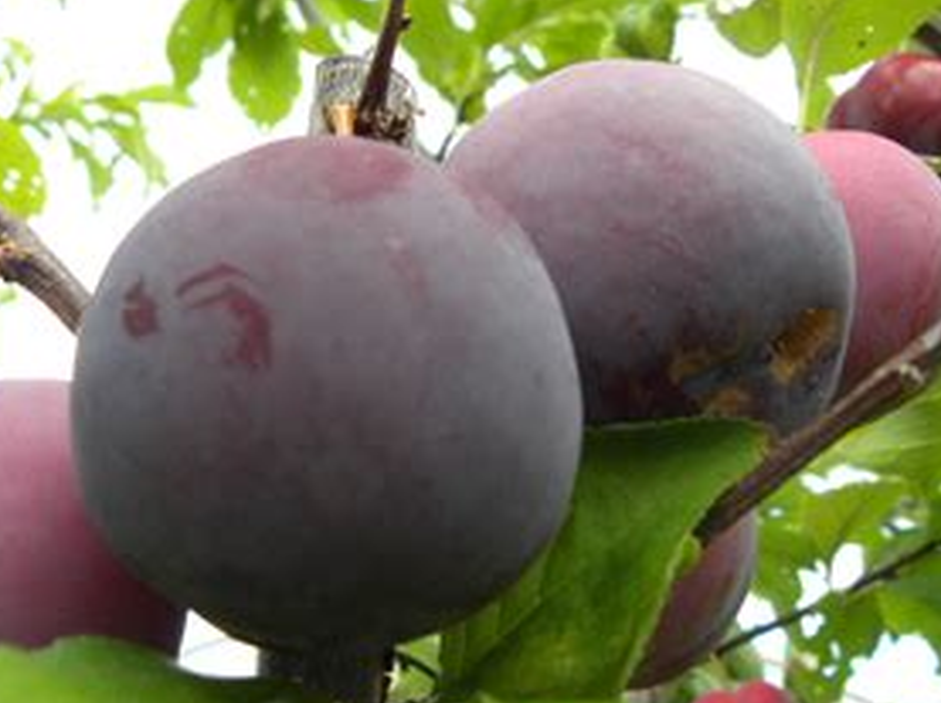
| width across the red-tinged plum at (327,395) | 5cm |
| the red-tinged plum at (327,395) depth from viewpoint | 25cm |
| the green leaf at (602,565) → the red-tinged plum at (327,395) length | 4cm |
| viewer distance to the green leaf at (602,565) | 27cm |
